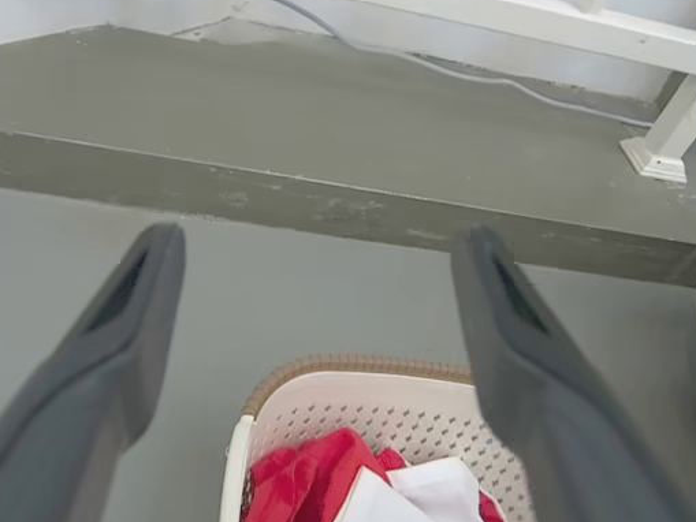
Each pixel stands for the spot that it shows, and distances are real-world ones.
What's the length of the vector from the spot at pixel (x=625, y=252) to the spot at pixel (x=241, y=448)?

Looks like 601mm.

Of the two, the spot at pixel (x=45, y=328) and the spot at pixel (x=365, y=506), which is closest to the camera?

It looks like the spot at pixel (x=365, y=506) is nearer.

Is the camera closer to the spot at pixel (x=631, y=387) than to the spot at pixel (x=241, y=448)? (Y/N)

N

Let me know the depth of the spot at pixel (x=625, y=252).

It's 828mm away.

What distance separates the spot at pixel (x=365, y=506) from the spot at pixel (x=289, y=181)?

353mm

